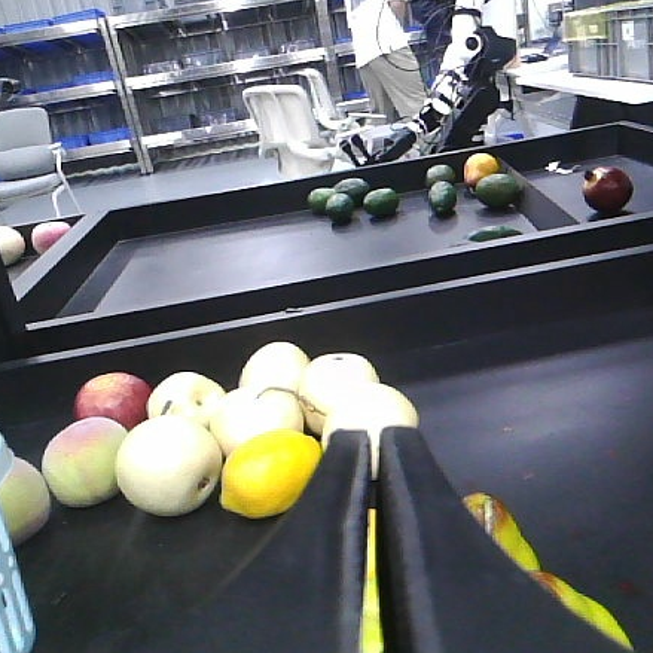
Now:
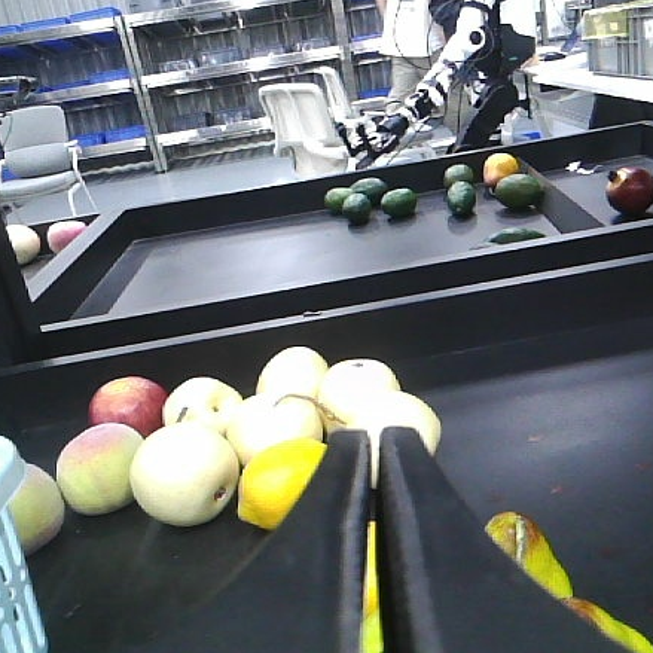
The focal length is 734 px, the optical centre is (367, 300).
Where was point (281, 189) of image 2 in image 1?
[267, 189]
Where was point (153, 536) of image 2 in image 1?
[139, 525]
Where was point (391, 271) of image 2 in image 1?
[372, 268]
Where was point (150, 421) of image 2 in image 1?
[135, 415]
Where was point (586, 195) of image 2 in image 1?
[564, 194]
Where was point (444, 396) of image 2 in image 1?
[421, 388]
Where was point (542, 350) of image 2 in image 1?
[518, 343]
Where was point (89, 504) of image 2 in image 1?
[76, 496]
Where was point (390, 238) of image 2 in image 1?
[372, 237]
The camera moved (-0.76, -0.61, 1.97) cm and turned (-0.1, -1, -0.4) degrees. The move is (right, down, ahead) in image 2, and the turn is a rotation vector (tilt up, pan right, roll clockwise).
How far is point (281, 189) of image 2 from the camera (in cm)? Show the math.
Match in image 1: (267, 189)
Lens distortion: small
Without the rotation = (267, 189) rotated by (0.1, 1, 0.4) degrees = (281, 187)
Parallax in y = 187 - 189 = -2 px, too small to triangulate
Depth by eye ≈ 161.0 cm
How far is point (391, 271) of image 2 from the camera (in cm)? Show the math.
Match in image 1: (372, 268)
Lens distortion: small
Without the rotation = (372, 268) rotated by (0.1, 1, 0.4) degrees = (385, 267)
Parallax in x = 385 - 391 = -6 px, too small to triangulate
Depth by eye ≈ 93.8 cm
